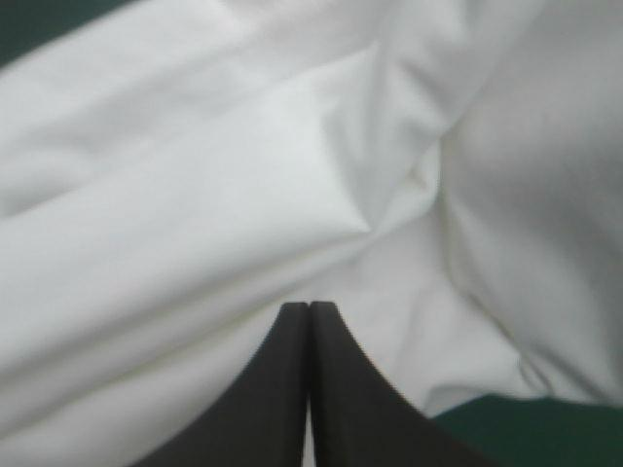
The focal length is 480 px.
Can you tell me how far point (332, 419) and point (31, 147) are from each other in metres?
0.124

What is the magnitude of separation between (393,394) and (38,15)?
138mm

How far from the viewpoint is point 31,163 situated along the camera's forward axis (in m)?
0.145

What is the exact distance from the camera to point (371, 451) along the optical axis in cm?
6.1

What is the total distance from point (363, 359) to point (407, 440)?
0.082 ft

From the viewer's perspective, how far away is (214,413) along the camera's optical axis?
0.072m

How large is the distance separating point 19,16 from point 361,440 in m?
0.143

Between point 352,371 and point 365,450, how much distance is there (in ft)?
0.076

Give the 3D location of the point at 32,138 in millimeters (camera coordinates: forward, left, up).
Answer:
(144, 82, 21)

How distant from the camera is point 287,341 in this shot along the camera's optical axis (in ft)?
0.308

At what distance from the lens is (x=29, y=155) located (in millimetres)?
145

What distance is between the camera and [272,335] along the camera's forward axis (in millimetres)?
97

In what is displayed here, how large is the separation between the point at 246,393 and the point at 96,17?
0.389 ft

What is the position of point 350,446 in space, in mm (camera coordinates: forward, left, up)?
(62, -6, -30)

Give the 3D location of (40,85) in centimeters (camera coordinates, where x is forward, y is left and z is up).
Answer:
(14.2, 7.8, 3.6)

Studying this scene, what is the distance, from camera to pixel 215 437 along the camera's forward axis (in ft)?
0.211

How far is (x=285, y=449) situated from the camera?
61mm

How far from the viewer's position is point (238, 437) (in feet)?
0.211
